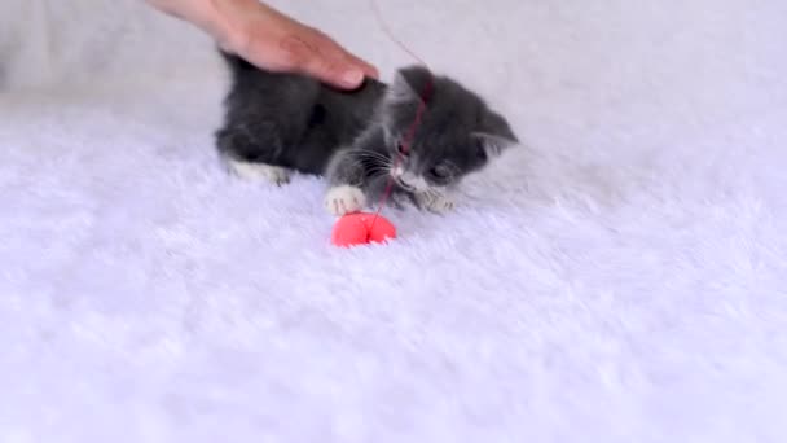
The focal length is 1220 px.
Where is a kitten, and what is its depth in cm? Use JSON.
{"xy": [359, 135], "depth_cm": 84.4}
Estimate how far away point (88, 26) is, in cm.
111.6
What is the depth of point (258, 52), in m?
0.87
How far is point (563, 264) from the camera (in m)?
0.74
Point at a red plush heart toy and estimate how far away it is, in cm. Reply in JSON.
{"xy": [361, 229], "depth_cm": 74.5}
